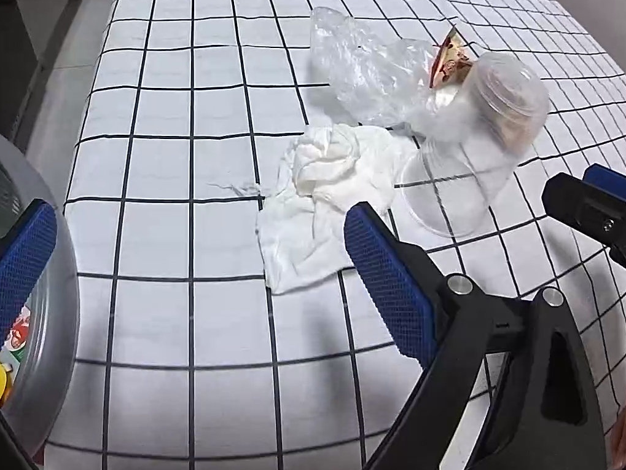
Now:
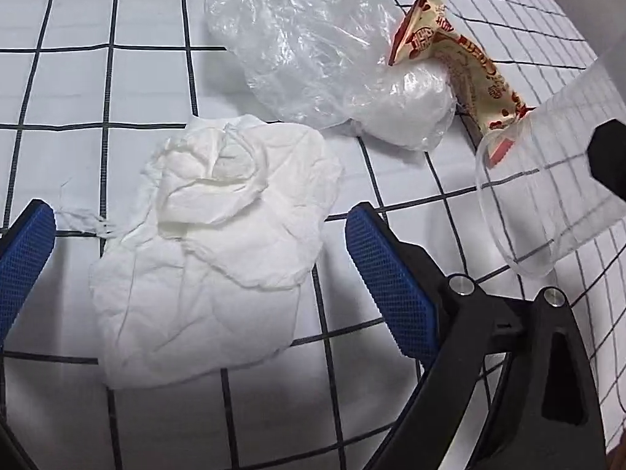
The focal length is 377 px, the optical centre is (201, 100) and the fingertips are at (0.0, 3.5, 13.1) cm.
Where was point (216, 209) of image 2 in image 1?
[331, 172]
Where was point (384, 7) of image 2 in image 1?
[425, 48]
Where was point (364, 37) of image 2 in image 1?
[410, 68]
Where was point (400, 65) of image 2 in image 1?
[437, 87]
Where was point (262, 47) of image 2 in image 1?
[345, 74]
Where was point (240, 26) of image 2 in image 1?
[331, 61]
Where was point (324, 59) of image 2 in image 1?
[384, 83]
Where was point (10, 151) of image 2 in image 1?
[187, 152]
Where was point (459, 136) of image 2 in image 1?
[485, 133]
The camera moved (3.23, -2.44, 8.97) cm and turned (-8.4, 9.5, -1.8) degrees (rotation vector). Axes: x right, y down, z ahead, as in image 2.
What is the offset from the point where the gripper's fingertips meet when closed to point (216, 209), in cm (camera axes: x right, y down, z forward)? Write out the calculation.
Match in image 1: (331, 172)
Lens distortion: small
Without the rotation = (331, 172) rotated by (8.4, -9.5, 1.8) degrees = (261, 117)
Disparity in y = 117 − 209 = -92 px
Pixels from centre = 117 − 100 = 17 px
Depth = (focal length × move down − pixels from centre × move ahead) ÷ disparity = (377 × (-2.44) − 17 × 8.97) ÷ (-92) = (-919.88 − 152.49) ÷ (-92) = -1072.37 ÷ (-92) = 11.7 cm
Right of the camera ≈ 0.5 cm
Down from the camera ≈ 3.5 cm
From the fingertips = (right, down, depth) − fingertips = (0.5, 3.5, 11.7) − (0.0, 3.5, 13.1) = (0.5, 0.0, -1.4) cm
Would the fingertips close on that exact spot? yes
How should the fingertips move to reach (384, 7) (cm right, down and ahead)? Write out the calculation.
Match in image 1: (425, 48)
Lens distortion: too large to triangulate
Depth by eye ≈ 16.2 cm
Right of the camera ≈ 8.8 cm
Down from the camera ≈ -4.4 cm
From the fingertips = (right, down, depth) − fingertips = (8.8, -4.4, 16.2) − (0.0, 3.5, 13.1) = (8.8, -7.9, 3.1) cm
Would the fingertips close on that exact spot? no
